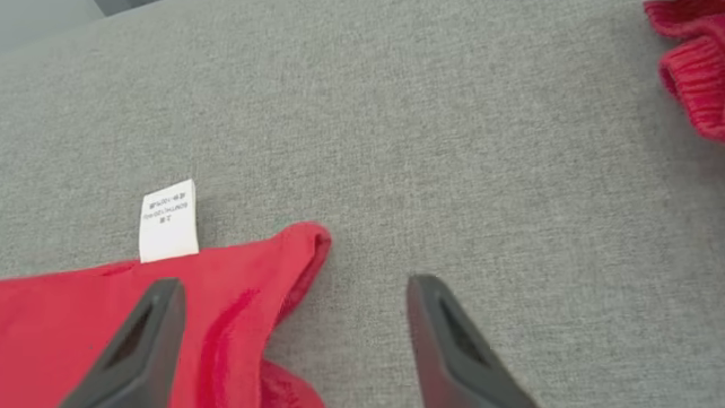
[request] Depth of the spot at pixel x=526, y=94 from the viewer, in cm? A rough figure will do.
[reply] The depth is 24 cm.
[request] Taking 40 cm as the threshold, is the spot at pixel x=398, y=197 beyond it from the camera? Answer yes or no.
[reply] no
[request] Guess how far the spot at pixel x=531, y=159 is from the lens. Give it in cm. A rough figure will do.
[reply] It's roughly 22 cm from the lens.
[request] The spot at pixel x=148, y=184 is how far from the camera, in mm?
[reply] I'd estimate 259 mm.
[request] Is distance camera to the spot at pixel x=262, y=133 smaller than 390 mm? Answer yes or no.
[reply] yes
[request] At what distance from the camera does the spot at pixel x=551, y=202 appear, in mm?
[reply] 214 mm.
